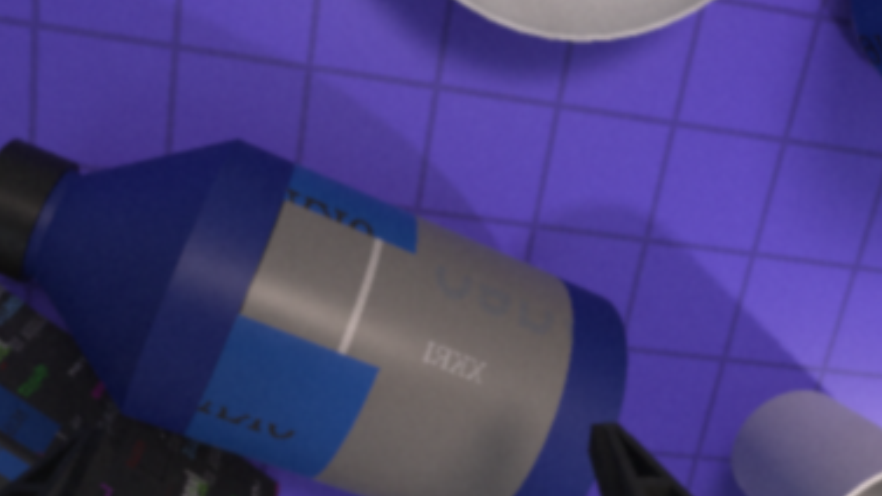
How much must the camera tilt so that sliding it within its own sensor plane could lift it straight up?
73 degrees.
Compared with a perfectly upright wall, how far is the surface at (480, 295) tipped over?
37 degrees.
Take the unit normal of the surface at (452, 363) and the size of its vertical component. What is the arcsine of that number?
66 degrees.
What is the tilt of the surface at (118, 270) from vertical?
52 degrees.
